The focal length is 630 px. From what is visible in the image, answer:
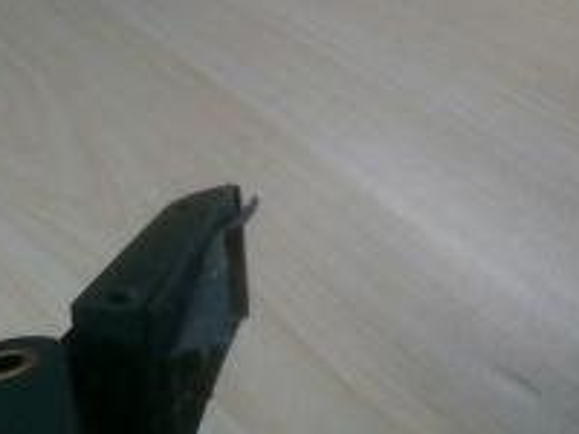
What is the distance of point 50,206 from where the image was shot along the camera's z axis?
0.189 metres

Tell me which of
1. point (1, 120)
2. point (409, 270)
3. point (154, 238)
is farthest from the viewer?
point (1, 120)

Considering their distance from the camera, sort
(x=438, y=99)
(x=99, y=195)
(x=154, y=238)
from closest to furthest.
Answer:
(x=154, y=238) → (x=438, y=99) → (x=99, y=195)

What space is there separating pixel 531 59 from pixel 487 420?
0.308 feet

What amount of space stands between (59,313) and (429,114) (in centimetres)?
10.7

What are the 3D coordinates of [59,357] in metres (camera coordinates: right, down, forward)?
(-0.023, 0.014, 0.071)

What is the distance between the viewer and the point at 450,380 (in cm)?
12.8

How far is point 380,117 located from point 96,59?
0.336 ft

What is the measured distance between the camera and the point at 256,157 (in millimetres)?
174

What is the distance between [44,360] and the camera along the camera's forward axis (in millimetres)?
71

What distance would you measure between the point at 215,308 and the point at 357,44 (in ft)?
0.379

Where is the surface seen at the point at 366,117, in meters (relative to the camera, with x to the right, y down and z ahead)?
(0.021, -0.027, 0.168)

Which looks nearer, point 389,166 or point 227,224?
point 227,224

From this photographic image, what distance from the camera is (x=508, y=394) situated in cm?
12.3

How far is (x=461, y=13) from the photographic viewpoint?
17.5 centimetres

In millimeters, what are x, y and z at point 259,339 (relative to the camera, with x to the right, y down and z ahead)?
(-6, 28, 148)

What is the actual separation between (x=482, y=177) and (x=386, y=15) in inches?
2.56

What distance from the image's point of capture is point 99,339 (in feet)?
0.231

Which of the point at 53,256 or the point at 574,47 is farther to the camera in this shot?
the point at 53,256

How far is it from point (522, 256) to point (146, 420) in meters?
0.093

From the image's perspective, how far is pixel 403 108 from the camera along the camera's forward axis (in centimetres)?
16.5

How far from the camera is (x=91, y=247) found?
0.581 feet

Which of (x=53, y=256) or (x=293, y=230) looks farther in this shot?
(x=53, y=256)
